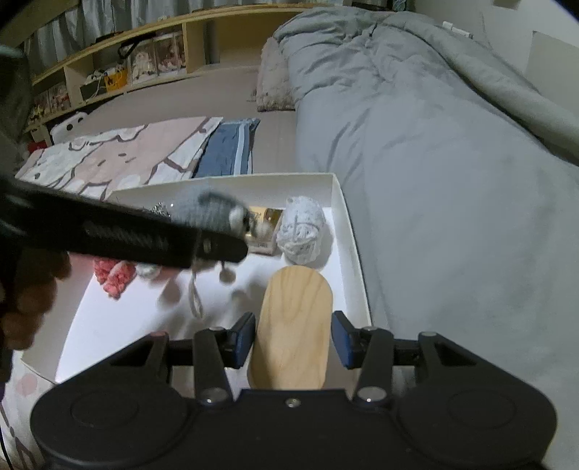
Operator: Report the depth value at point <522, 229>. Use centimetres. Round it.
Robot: 14 centimetres
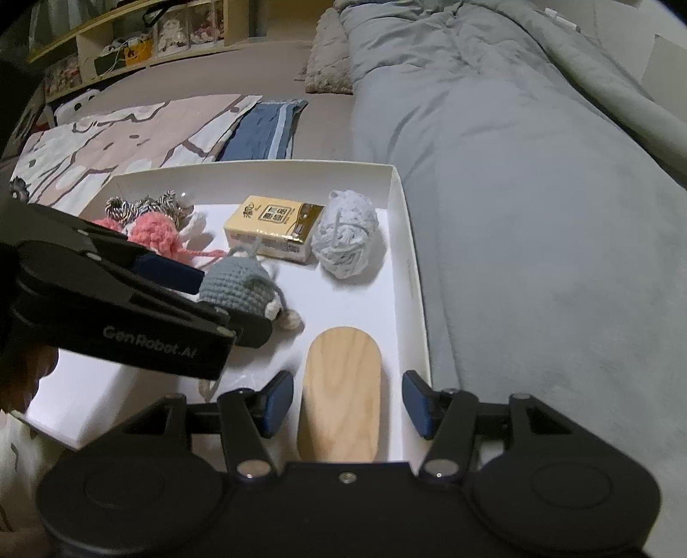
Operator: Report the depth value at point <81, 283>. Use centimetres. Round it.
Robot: 7 centimetres
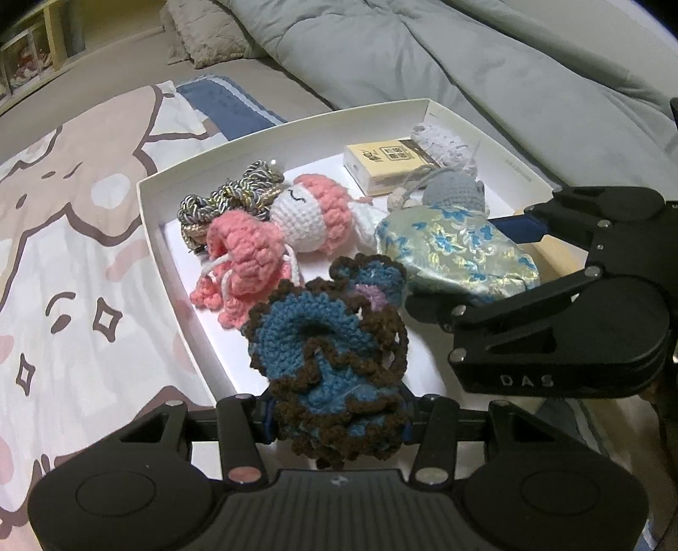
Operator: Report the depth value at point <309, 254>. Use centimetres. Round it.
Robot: 22 centimetres
